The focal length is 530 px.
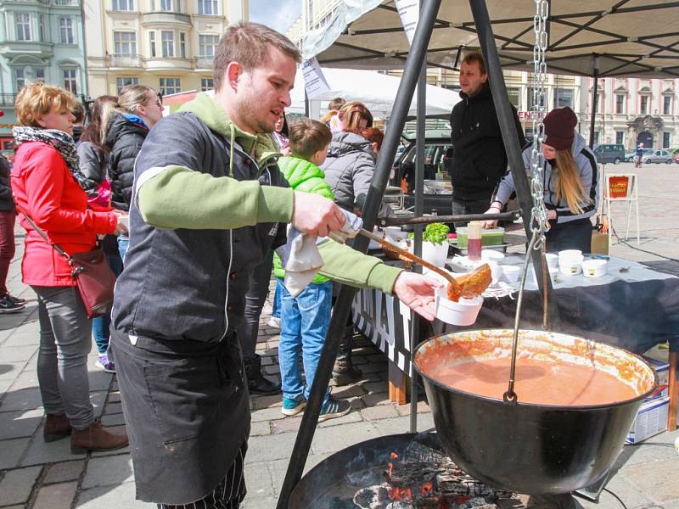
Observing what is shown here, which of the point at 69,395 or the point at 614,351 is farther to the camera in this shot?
the point at 69,395

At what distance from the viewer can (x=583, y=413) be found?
3.97ft

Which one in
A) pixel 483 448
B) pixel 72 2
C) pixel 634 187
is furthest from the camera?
pixel 72 2

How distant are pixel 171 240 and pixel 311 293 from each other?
73.6 inches

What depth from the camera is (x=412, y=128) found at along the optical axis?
46.4ft

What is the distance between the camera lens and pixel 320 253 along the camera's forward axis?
1.73 metres

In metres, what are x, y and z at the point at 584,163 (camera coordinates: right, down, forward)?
(1.79, -0.67, 3.89)

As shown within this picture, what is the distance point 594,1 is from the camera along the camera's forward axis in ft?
14.6

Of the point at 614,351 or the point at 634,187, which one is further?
the point at 634,187

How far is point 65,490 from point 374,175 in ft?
7.14

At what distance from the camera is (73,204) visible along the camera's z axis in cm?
280

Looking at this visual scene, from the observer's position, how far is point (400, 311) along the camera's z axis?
3.23 m

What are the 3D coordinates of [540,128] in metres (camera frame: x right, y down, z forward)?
(0.65, -0.41, 1.72)

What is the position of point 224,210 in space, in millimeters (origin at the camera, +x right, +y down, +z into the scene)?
(-257, -98, 1189)

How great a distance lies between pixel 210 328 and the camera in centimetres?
145

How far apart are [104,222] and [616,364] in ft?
8.19

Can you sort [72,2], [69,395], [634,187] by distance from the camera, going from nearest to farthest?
[69,395] → [634,187] → [72,2]

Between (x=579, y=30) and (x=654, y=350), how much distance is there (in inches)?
129

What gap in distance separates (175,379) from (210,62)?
5166cm

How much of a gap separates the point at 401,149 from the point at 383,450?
33.8ft

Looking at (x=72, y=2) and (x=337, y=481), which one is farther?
(x=72, y=2)

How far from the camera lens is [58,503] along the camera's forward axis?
249 cm

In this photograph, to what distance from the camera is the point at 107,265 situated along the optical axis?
295 centimetres
